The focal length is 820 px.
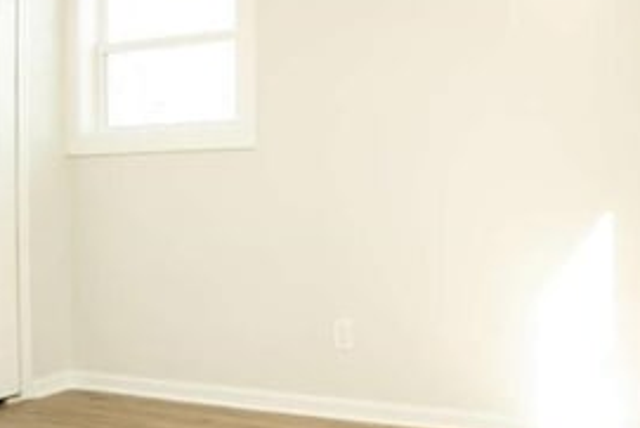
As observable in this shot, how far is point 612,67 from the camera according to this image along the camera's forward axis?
10.3ft

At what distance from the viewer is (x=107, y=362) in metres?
4.22

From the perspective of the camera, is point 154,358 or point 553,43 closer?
point 553,43

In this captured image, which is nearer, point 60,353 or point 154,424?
point 154,424

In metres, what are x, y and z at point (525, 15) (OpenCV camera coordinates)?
(0.82, -0.79, 3.29)

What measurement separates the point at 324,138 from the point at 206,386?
4.33ft

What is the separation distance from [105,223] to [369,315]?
150 cm

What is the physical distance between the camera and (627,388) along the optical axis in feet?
10.4

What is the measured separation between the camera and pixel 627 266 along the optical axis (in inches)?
124

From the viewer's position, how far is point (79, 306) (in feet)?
14.1

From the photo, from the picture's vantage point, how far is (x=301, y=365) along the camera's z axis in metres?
3.75

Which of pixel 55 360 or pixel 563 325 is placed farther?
pixel 55 360

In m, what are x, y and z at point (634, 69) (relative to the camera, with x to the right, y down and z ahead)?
(1.19, -0.55, 3.12)

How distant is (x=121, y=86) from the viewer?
4290 mm

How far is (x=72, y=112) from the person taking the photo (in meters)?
4.24

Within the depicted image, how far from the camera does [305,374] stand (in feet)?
12.3

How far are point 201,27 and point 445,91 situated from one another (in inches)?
51.5

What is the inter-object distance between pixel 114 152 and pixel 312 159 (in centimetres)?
111

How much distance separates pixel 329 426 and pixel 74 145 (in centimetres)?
196

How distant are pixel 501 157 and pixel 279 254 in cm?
110

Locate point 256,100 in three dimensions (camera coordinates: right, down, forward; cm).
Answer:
(-30, -53, 380)
